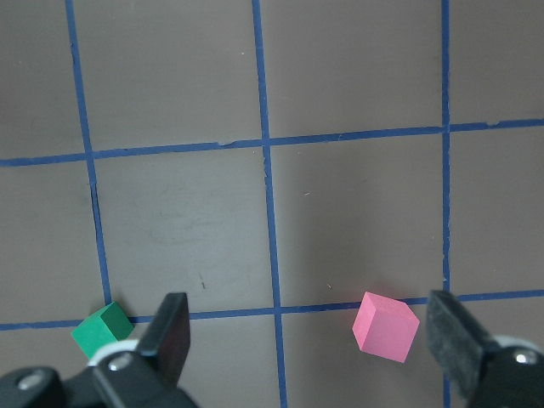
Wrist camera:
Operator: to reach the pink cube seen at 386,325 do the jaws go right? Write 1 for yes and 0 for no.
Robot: 1
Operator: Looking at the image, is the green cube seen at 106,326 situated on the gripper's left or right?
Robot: Relative to my fingers, the green cube seen at 106,326 is on my left.
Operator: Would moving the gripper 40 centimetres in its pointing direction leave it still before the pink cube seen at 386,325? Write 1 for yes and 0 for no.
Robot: 0
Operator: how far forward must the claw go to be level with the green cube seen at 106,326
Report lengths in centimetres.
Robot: Along where the gripper points, the separation between its tips and the green cube seen at 106,326 is 31.9 centimetres.
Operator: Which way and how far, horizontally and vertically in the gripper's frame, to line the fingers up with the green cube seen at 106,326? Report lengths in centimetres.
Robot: To line the gripper up with the green cube seen at 106,326 in its own frame, it should move 24.3 centimetres to the left and 19.3 centimetres down.
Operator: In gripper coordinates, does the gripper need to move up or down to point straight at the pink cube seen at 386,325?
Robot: In the gripper's frame, pointing straight at the pink cube seen at 386,325 requires the gripper to move down.
